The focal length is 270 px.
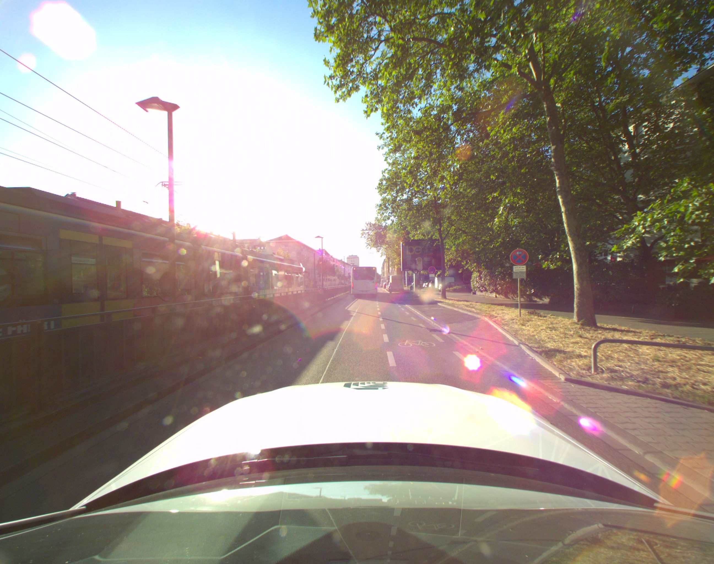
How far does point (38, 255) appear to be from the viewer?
4839 millimetres

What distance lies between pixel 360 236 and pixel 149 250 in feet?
165

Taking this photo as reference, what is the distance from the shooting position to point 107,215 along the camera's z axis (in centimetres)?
639

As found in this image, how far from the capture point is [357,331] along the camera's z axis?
8315 millimetres

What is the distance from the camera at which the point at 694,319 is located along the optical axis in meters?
9.78

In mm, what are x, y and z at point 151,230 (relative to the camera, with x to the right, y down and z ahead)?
(-5989, -1411, 7599)

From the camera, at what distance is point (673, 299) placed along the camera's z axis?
1004cm

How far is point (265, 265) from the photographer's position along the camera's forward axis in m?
15.2

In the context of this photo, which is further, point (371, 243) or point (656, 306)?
point (371, 243)

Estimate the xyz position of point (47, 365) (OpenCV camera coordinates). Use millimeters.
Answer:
(-3302, 878, 2806)

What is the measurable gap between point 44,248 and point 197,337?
3.18 meters

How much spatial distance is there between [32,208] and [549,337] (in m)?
11.0

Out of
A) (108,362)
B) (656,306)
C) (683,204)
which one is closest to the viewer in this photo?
(108,362)

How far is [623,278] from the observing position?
11526mm

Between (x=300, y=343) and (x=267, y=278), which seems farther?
(x=267, y=278)

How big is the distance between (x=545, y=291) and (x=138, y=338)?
19617 millimetres

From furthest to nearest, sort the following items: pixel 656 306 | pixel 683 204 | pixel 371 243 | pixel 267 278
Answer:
pixel 371 243, pixel 267 278, pixel 656 306, pixel 683 204

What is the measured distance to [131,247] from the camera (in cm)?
670

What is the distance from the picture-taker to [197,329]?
5184 millimetres

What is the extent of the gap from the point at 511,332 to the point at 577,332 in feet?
4.73

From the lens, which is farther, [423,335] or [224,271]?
[224,271]

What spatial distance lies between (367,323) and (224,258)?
641cm

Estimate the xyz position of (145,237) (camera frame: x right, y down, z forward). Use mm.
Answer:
(-5787, -1141, 7141)
